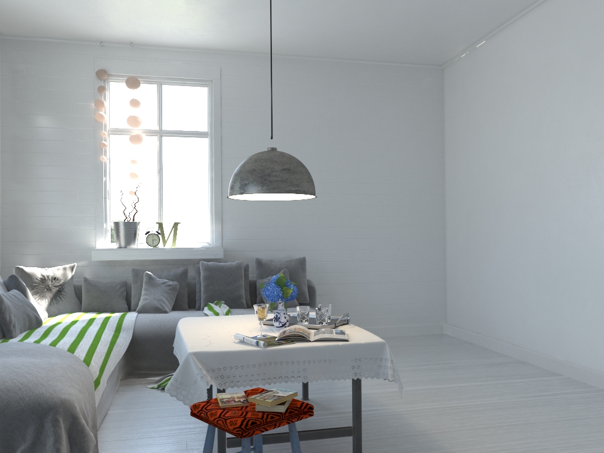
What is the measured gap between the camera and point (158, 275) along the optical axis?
19.6 ft

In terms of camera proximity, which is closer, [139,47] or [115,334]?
[115,334]

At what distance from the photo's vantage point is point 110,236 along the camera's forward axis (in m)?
6.31

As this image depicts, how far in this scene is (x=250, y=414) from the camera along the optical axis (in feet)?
7.35

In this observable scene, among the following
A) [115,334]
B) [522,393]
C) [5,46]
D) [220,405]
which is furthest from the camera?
[5,46]

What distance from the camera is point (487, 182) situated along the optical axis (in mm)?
6194

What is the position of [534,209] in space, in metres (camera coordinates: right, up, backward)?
(2.39, 0.27, -5.37)

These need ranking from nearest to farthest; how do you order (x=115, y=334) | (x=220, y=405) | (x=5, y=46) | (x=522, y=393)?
(x=220, y=405), (x=522, y=393), (x=115, y=334), (x=5, y=46)

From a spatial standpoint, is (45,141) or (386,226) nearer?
(45,141)

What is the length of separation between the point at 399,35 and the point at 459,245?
8.95ft

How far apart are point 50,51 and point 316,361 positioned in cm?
528

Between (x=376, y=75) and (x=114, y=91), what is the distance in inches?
133

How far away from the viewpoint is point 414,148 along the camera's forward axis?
7.14 meters

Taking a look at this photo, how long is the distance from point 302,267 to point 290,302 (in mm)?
614

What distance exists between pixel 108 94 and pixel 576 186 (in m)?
5.23

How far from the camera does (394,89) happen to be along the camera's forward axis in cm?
708

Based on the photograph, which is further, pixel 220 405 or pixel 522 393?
pixel 522 393

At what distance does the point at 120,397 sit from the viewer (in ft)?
14.3

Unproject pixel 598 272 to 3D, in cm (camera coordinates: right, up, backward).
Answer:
(258, -32, -454)

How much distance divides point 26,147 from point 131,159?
1176 millimetres

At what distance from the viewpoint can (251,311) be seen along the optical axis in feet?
18.8

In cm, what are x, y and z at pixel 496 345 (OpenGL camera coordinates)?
(223, -126, -599)

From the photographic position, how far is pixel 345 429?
2963 mm
